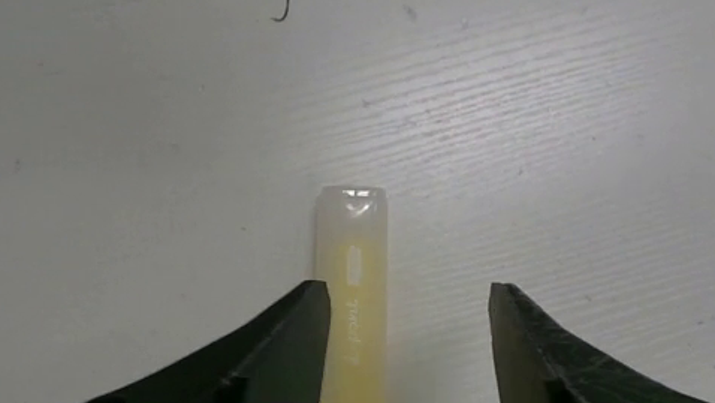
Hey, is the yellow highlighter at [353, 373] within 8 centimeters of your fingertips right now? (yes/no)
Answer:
yes
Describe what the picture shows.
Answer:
Two black gripper fingers reach over a pale surface where a slim yellow object with a translucent whitish end lies near the left finger.
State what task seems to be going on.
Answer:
The gripper seems to be moving in to pick up an object from the surface.
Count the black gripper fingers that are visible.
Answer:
Two gripper fingers
